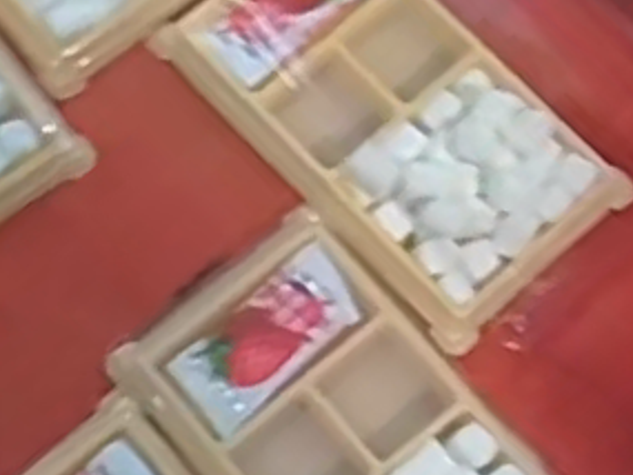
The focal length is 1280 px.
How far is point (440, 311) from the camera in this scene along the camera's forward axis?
1.280ft

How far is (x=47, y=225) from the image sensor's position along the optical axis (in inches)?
15.50

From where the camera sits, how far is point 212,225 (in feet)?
1.307

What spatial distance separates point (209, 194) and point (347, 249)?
0.047 meters

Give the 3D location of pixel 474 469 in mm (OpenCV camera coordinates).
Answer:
(45, 66, 371)

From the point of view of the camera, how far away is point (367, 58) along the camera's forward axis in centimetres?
40.9

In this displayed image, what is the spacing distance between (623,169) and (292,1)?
0.117 metres

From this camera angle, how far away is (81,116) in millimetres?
403

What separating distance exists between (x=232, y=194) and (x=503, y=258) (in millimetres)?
85

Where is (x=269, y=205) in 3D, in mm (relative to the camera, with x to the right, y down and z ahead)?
(-15, -10, 400)

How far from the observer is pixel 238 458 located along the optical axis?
376 mm

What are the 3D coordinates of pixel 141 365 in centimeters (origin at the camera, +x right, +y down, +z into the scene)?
(-5.1, 3.7, 36.8)

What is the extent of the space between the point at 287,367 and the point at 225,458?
0.106 ft

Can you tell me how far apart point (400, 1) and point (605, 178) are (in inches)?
3.34

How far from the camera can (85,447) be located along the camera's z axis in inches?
14.27

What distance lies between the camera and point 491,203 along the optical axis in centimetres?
39.8

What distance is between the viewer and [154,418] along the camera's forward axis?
0.369m
